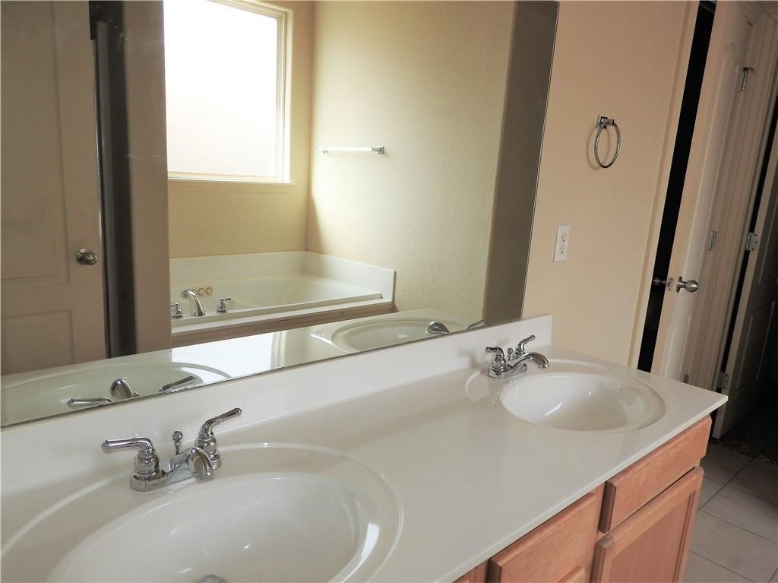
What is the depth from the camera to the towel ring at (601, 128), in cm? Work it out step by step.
Opposite edges: (611, 118), (603, 169)
Real size across the view ~ 16.7 cm
Size in the image = sqrt((611 - 603)**2 + (169 - 118)**2) = 52 px
Focal length ~ 540 px
Distance from the camera = focal length * real size / size in the image = 540 * 16.7 / 52 = 173.4 cm
